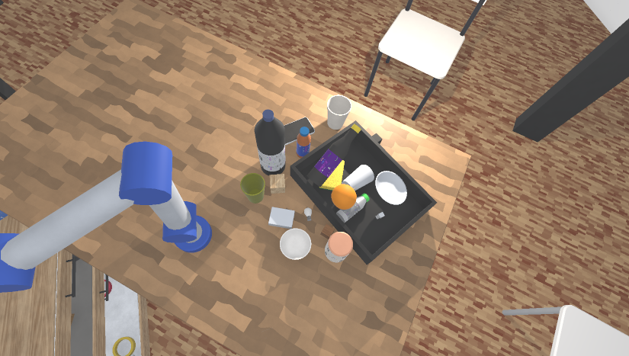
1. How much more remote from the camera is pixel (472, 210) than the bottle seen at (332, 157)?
Depth difference is 100.6 cm.
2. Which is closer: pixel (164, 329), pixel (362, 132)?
I'd say pixel (362, 132).
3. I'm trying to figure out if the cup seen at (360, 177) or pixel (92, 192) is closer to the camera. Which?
The nearer one is pixel (92, 192).
